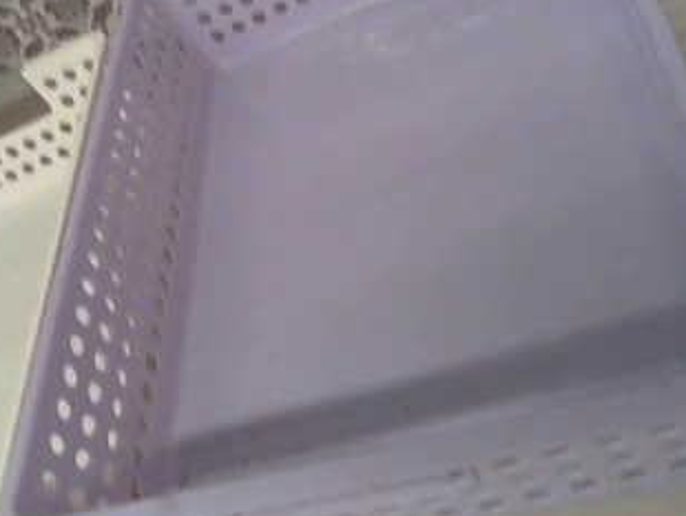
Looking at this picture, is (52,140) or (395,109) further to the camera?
(52,140)

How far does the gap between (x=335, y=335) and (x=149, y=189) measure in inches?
4.99

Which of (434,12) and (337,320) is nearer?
(337,320)

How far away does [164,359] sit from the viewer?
404mm

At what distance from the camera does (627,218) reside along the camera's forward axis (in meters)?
0.344

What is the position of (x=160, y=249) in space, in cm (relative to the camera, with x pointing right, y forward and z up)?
(-9.0, 42.6, 0.5)

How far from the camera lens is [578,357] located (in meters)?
0.324

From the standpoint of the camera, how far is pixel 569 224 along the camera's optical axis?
0.354 meters

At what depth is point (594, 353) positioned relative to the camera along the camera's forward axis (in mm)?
321

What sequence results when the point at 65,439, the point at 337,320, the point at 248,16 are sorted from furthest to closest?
1. the point at 248,16
2. the point at 337,320
3. the point at 65,439

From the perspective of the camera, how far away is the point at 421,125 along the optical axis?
426 mm

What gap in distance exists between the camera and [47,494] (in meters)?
0.319

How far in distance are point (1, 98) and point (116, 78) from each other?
109mm

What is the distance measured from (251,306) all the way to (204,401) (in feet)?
0.160

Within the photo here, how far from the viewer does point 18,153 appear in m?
0.533

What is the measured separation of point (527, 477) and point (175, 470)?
0.171 metres

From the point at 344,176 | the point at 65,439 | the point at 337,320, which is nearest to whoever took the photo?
the point at 65,439

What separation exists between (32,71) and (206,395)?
0.224 meters

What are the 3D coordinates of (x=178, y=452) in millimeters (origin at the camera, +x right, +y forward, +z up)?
(-72, 387, -84)

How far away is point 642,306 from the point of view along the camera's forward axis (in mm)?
322

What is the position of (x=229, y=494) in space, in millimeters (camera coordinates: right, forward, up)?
(-34, 263, -69)

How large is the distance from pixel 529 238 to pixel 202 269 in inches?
6.67
